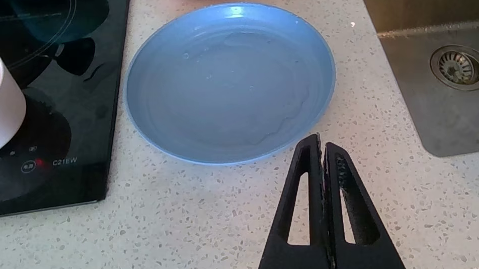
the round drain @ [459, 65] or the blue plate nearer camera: the blue plate
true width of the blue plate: 21.1 centimeters
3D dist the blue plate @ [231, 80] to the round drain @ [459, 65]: 51.0 centimeters
